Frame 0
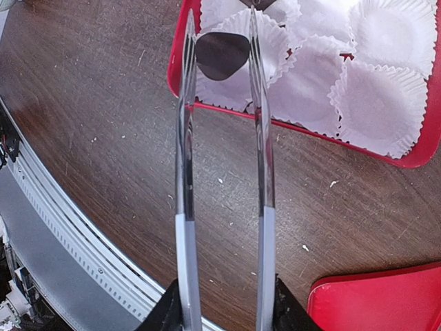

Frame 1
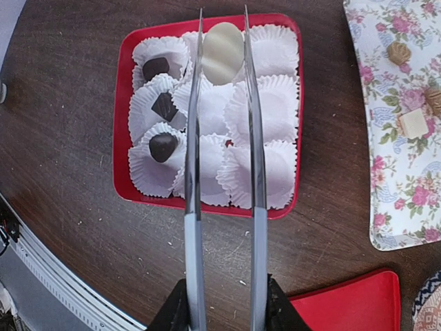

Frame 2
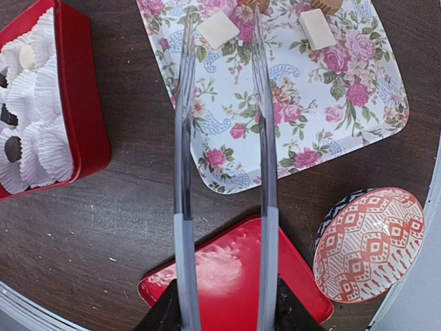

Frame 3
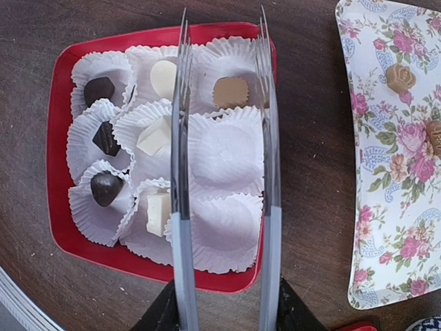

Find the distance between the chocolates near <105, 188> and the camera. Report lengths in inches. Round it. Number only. 8
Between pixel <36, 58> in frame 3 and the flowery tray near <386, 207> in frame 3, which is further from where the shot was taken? pixel <36, 58> in frame 3
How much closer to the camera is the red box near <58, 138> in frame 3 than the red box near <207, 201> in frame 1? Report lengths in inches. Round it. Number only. 2
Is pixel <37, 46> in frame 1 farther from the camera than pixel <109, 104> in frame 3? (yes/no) Yes.
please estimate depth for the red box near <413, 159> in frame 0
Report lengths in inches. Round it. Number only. 5
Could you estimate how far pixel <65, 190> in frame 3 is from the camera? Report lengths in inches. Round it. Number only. 7
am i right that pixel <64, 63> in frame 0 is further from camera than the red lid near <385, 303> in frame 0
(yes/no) Yes.
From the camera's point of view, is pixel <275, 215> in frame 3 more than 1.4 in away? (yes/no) Yes.
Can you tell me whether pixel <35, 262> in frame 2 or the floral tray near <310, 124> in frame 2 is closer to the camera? floral tray near <310, 124> in frame 2
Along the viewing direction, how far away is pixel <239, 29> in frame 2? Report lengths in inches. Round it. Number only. 7
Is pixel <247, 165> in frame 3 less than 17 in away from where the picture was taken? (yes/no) Yes.
